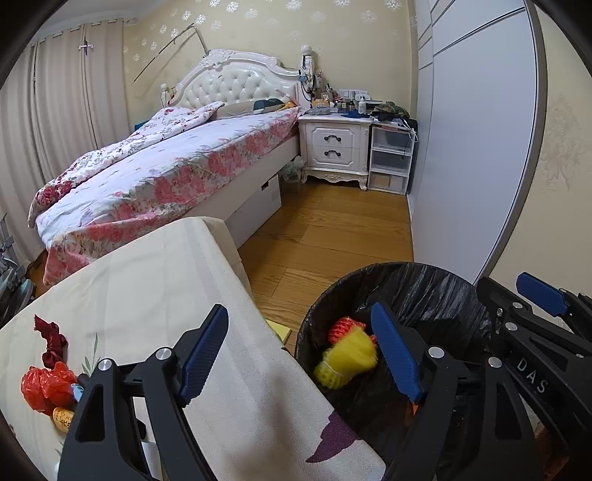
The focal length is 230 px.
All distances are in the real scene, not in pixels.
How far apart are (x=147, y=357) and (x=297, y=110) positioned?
183.3cm

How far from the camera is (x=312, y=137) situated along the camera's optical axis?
153.2cm

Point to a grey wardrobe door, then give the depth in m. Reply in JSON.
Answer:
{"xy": [476, 148], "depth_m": 0.408}

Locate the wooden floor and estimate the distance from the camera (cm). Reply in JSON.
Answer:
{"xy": [333, 229], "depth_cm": 131.9}

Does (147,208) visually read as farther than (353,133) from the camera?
No

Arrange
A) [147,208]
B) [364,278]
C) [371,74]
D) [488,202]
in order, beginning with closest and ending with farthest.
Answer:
[364,278] → [488,202] → [147,208] → [371,74]

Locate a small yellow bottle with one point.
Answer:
[63,417]

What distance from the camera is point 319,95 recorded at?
1616 mm

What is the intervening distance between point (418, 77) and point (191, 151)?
1679mm

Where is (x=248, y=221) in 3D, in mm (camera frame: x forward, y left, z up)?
(1226, 282, 151)

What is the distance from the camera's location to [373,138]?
1446mm

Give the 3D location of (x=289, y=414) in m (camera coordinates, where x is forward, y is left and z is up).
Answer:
(0.110, 0.006, -0.099)

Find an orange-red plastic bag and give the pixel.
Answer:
[44, 385]

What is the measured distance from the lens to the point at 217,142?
857mm

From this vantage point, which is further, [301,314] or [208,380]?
[301,314]

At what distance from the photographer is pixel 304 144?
158.1 centimetres

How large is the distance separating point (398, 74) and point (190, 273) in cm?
205.2

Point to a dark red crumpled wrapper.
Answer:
[51,338]

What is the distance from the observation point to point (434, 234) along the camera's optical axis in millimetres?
779

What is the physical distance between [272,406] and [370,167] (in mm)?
1726

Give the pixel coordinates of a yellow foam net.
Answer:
(347,356)

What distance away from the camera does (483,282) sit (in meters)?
0.12

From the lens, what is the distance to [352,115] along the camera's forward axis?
4.666ft
